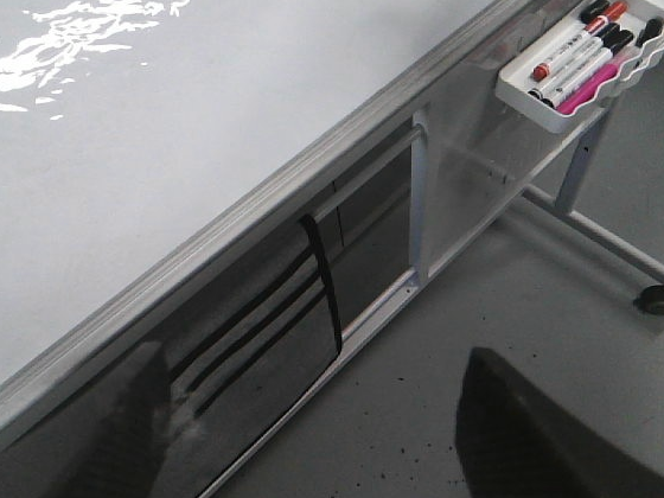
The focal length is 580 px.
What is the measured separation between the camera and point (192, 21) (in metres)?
0.315

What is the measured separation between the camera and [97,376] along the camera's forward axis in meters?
0.340

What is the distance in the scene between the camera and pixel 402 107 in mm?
399

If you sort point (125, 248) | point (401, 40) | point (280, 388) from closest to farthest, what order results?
1. point (125, 248)
2. point (401, 40)
3. point (280, 388)

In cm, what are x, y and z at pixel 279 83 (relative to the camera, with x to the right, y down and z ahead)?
(-3.2, -10.0, 34.9)

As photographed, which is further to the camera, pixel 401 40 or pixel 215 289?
pixel 215 289

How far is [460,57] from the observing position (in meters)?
0.414

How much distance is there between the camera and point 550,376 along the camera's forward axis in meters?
1.116

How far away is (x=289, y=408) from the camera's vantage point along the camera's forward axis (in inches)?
27.28

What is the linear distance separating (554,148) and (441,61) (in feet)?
1.751

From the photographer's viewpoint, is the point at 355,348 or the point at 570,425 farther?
the point at 355,348

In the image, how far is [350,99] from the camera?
37.8 centimetres

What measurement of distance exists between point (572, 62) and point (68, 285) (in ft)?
1.689

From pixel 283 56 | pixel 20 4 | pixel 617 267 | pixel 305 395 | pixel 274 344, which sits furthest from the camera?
pixel 617 267

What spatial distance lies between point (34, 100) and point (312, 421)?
3.006ft

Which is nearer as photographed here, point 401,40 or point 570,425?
point 570,425

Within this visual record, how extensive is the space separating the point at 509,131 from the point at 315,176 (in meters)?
0.399

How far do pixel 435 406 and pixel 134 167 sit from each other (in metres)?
0.906

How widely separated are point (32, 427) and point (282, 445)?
2.663ft

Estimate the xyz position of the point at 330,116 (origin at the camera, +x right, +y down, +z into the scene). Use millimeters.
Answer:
(-1, -85, 373)

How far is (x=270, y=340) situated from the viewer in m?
0.536

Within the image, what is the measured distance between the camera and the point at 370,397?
3.671 feet

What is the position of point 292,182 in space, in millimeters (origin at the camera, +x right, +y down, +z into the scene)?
(-25, -42, 365)
